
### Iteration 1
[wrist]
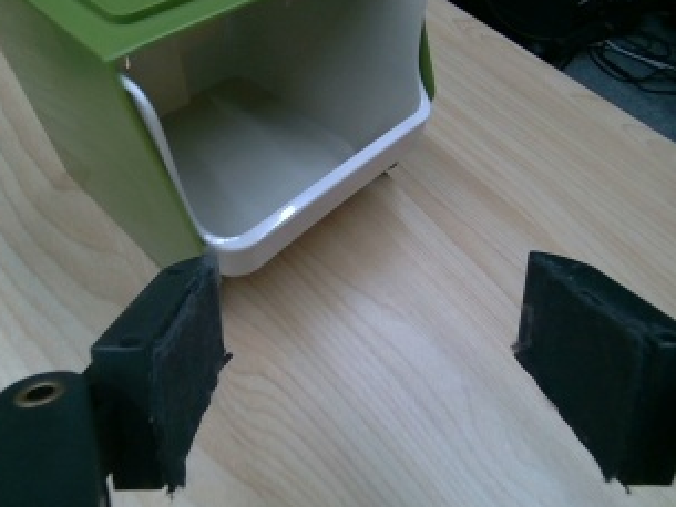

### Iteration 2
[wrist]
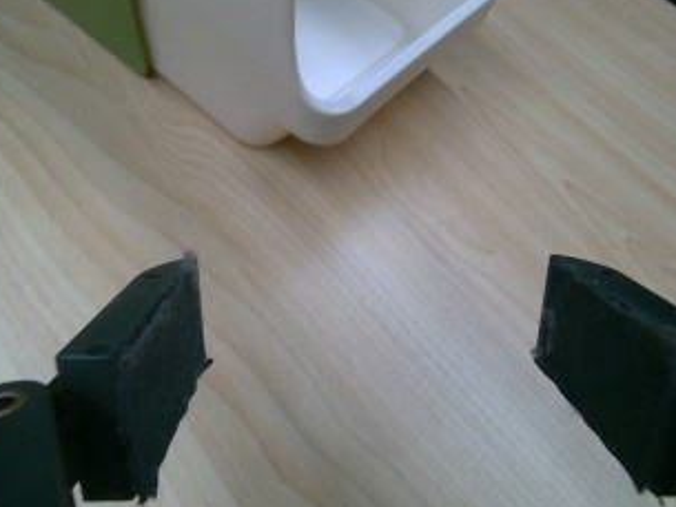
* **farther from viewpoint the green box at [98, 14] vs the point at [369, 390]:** The green box at [98, 14]
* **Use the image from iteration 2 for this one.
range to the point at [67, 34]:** 247 mm
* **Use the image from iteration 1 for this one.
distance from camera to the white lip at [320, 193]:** 209 mm
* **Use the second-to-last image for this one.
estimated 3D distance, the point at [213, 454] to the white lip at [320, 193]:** 116 mm
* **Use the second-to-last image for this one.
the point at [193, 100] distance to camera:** 308 mm
